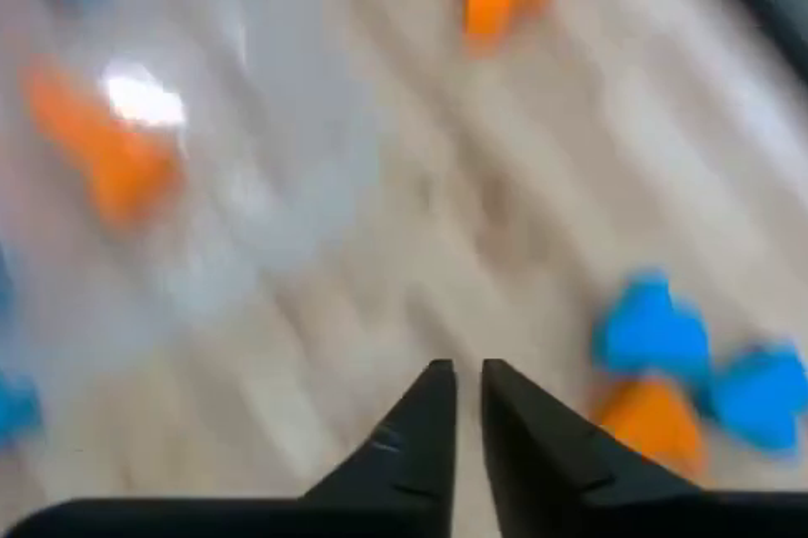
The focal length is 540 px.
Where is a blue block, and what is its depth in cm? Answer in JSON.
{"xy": [649, 339], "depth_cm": 32.8}
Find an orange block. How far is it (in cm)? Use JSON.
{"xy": [649, 417], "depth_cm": 32.2}
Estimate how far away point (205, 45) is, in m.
0.38
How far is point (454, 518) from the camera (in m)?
0.34
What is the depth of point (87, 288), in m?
0.35
